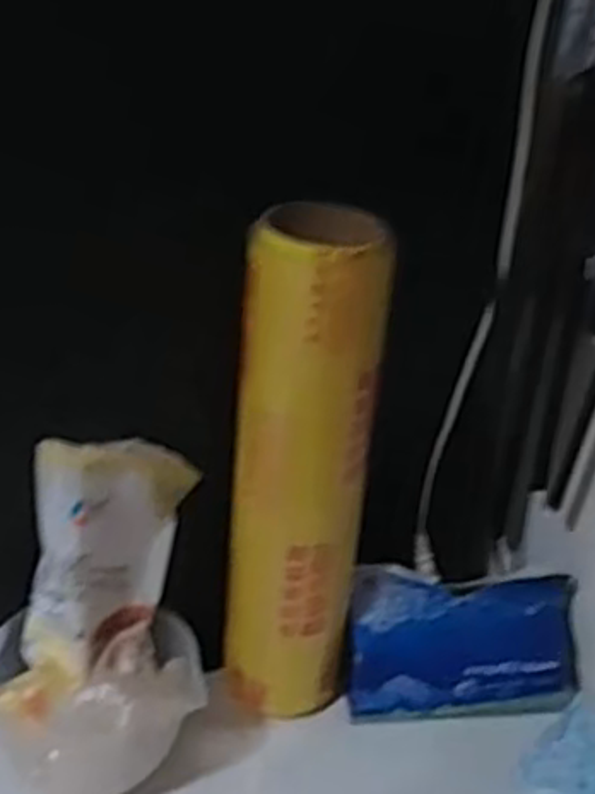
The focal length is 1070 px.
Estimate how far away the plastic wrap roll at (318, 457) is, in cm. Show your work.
Edge pixels: (325, 204), (291, 716)
True span ≈ 38.7 cm
Span in the image = √((325 − 291)² + (716 − 204)²) = 513 px
Depth = focal length × true span / span in the image = 1070 × 38.7 / 513 = 80.7 cm
